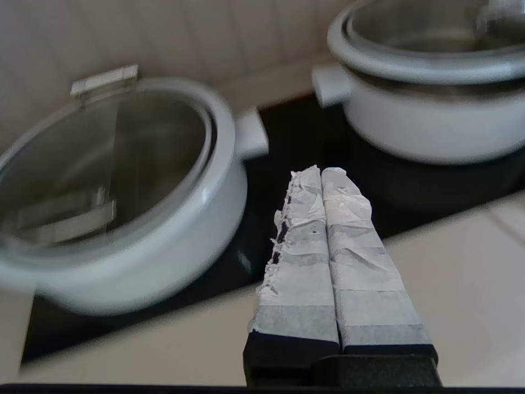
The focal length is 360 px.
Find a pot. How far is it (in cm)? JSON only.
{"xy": [104, 218], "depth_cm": 44.9}
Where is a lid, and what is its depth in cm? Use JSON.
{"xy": [114, 160], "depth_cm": 53.6}
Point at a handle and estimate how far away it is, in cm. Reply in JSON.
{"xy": [330, 75], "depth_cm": 51.4}
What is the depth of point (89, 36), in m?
0.563
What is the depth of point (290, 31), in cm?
65.3
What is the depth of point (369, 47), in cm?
43.9
